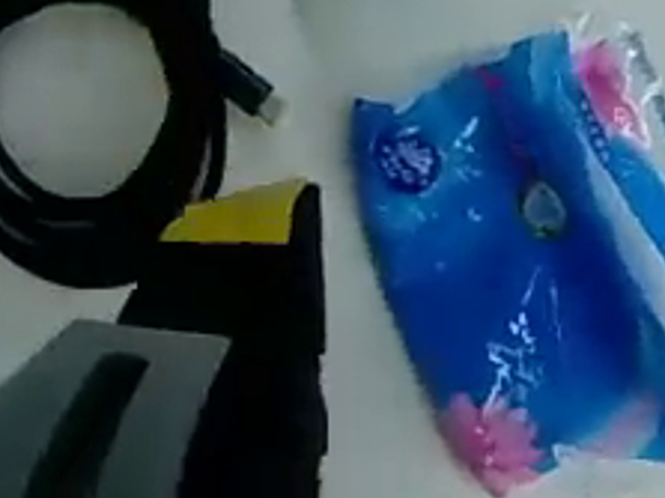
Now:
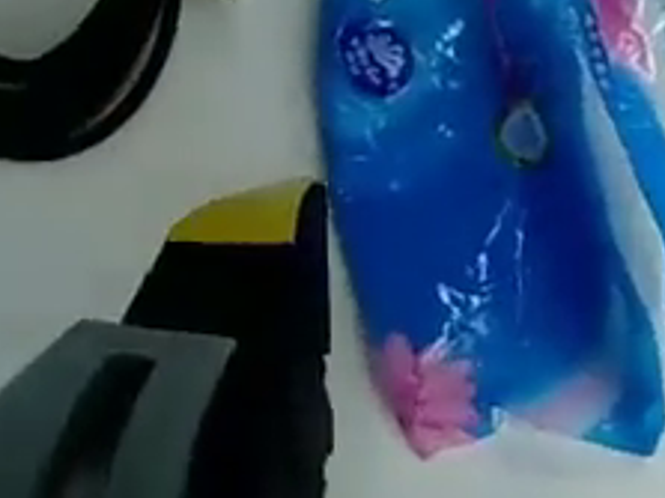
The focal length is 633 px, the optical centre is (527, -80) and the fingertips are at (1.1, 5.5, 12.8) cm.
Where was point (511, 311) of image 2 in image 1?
[555, 360]
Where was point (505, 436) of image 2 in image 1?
[567, 468]
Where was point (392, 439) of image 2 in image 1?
[465, 483]
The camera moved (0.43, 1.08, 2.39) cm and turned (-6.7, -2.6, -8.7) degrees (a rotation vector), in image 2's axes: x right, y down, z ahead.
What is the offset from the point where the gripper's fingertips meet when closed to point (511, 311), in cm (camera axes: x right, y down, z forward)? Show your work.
Match in image 1: (555, 360)
Lens distortion: too large to triangulate
Estimated depth ≈ 14.3 cm
Right of the camera ≈ -0.4 cm
Down from the camera ≈ 10.3 cm
Offset = (right, down, depth) - fingertips = (-0.4, 10.3, 14.3) - (1.1, 5.5, 12.8) = (-1.5, 4.8, 1.5) cm
Between the fingers? no
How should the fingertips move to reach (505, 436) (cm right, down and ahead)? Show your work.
Match in image 1: (567, 468)
Lens distortion: too large to triangulate
Estimated depth ≈ 14.4 cm
Right of the camera ≈ -0.7 cm
Down from the camera ≈ 15.7 cm
Offset = (right, down, depth) - fingertips = (-0.7, 15.7, 14.4) - (1.1, 5.5, 12.8) = (-1.8, 10.2, 1.6) cm
Between the fingers? no
